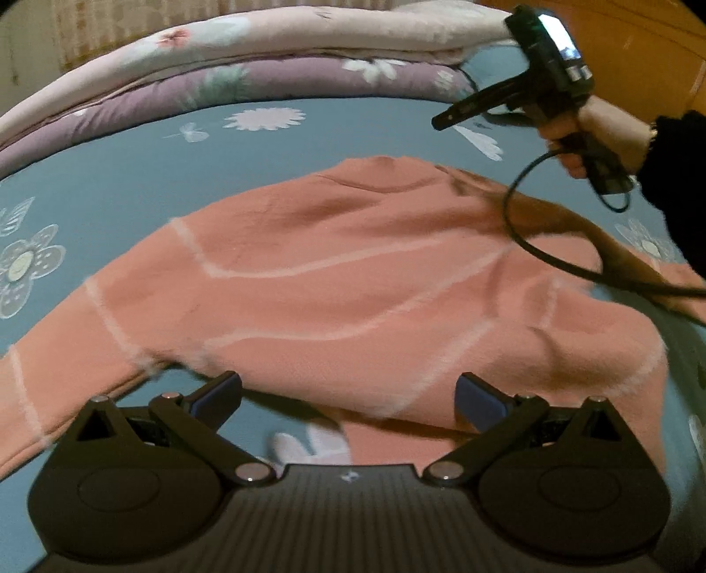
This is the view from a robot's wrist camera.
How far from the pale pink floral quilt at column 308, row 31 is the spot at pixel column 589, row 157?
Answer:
24.0 inches
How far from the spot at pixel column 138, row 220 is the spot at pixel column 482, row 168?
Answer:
18.6 inches
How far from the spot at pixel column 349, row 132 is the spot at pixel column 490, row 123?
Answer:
13.7 inches
